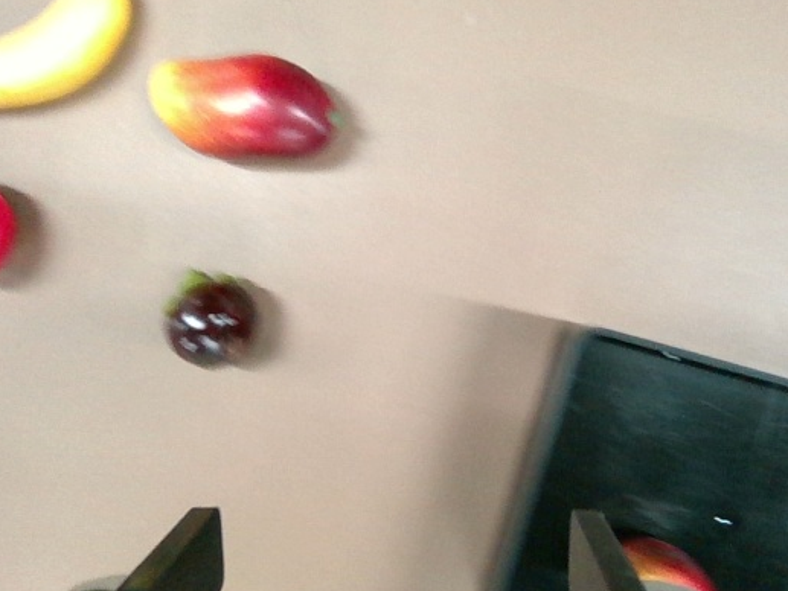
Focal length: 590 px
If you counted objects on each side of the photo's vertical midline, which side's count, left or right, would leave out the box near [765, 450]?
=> Left
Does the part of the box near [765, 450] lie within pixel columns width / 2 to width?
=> Yes
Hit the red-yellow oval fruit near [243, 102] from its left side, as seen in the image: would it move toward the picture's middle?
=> Yes
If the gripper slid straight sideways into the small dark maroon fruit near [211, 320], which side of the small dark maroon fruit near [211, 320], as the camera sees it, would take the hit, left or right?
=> Right
